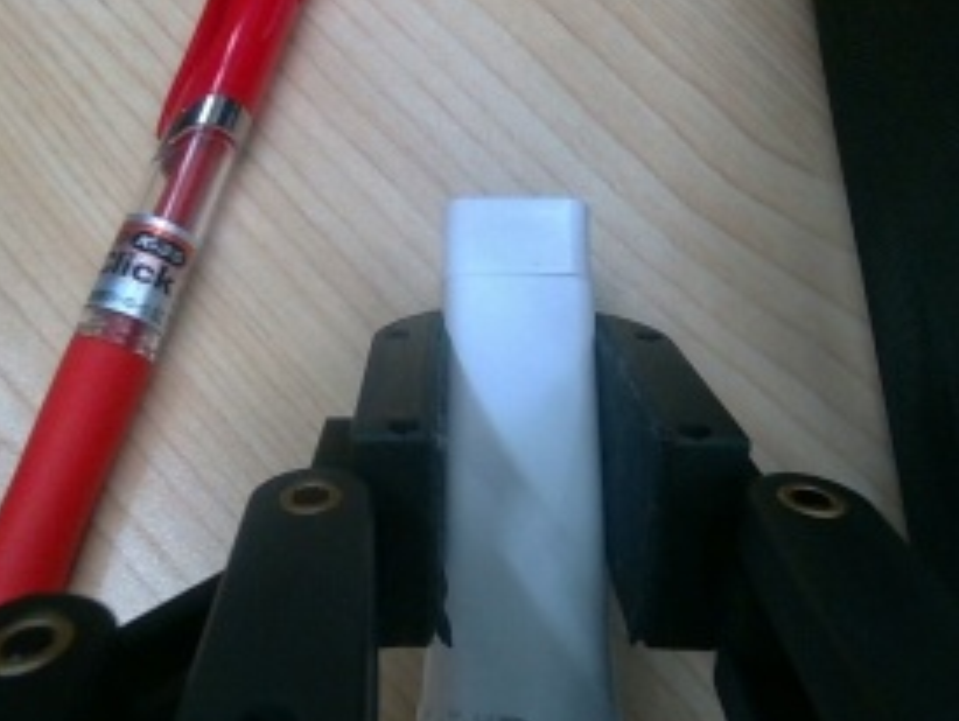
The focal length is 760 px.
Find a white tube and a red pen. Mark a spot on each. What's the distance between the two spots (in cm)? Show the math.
White tube: at (516, 694), depth ≈ 8.0 cm
Red pen: at (22, 565), depth ≈ 9.7 cm
Difference in the image plane ≈ 6.2 cm
Depth difference = 9.7 - 8.0 = 1.7 cm
Distance = √(difference in the image plane² + depth difference²) = √(6.2² + 1.7²) = 6.4 cm
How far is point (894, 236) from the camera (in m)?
0.12
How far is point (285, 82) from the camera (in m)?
0.13
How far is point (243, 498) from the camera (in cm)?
10.9
